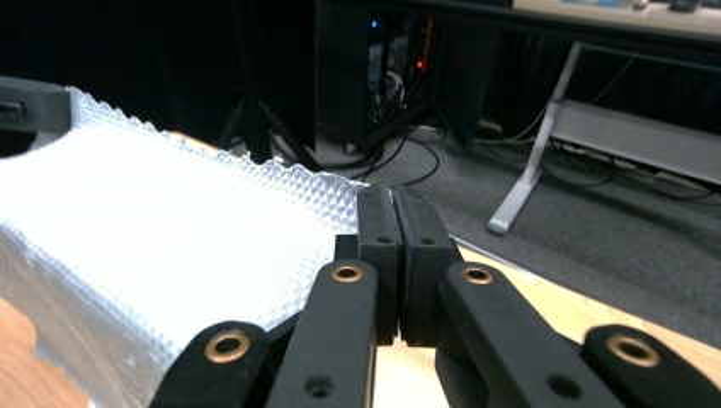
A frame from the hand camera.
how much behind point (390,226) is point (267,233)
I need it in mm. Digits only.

72

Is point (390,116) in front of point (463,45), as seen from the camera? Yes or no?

No

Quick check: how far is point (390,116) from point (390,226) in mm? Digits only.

1710

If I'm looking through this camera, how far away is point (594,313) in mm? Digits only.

330

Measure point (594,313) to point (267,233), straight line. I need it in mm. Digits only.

315

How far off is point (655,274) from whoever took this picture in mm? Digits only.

1160

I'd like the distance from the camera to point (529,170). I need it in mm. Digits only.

1448

